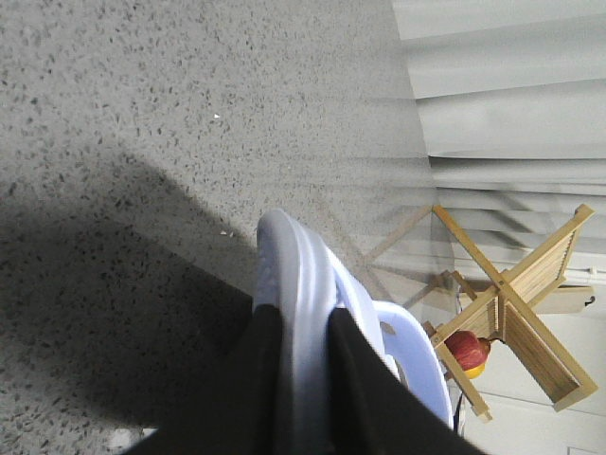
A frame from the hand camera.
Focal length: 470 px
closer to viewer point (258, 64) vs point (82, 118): point (82, 118)
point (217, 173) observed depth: 24.5 cm
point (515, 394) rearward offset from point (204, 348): 142.9 cm
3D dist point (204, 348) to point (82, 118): 13.3 cm
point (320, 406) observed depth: 9.4 cm
